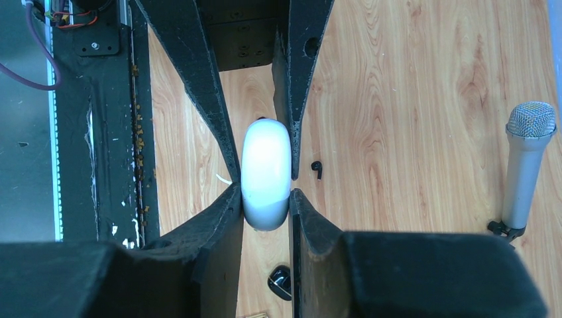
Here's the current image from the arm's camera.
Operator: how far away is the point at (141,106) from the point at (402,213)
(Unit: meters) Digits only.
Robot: 0.474
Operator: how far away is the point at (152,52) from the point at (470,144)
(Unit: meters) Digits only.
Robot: 0.567
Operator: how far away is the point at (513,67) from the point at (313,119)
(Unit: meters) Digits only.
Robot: 0.371
